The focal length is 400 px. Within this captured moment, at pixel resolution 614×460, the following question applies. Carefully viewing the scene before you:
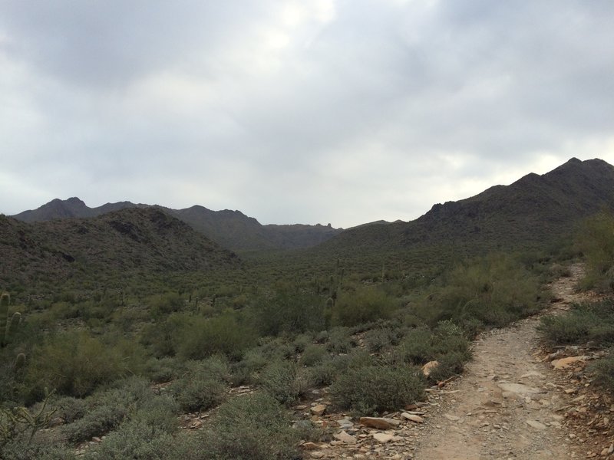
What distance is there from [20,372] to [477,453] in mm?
11364

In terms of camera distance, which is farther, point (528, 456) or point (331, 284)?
point (331, 284)

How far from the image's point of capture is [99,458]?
4.77 metres

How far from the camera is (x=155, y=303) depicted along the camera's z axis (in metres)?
25.7

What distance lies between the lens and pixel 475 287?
13.0m

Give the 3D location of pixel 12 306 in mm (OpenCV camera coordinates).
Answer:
(-18855, 4892, 25484)

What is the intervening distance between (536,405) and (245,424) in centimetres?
430

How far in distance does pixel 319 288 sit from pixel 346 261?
19963mm

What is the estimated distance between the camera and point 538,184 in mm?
69125

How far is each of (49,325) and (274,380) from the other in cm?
1995

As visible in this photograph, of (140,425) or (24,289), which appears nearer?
(140,425)

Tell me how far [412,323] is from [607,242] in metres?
7.00

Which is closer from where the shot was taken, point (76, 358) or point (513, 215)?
point (76, 358)

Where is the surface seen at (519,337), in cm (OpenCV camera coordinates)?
(515, 262, 965)

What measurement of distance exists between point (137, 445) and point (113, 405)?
258 centimetres

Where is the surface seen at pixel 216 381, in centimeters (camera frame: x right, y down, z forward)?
(-187, 312, 820)

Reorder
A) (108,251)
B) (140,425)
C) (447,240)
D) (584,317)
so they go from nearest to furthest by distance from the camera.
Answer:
1. (140,425)
2. (584,317)
3. (108,251)
4. (447,240)

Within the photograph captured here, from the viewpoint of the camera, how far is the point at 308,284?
1179 inches

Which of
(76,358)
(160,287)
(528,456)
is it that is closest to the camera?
(528,456)

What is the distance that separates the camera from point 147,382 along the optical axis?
9156 millimetres

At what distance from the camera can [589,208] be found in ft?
210

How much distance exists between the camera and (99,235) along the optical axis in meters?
52.7

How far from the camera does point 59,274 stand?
38.7 m
